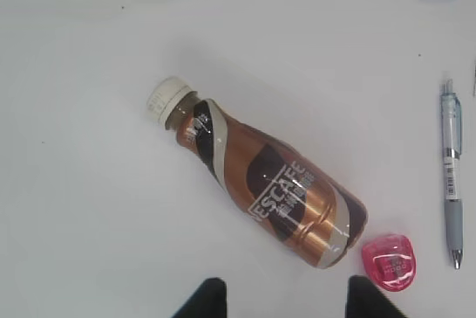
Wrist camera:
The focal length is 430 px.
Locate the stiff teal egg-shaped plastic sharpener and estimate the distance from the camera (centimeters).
I can't answer that: there isn't a stiff teal egg-shaped plastic sharpener in the photo.
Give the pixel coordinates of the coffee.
(261, 184)
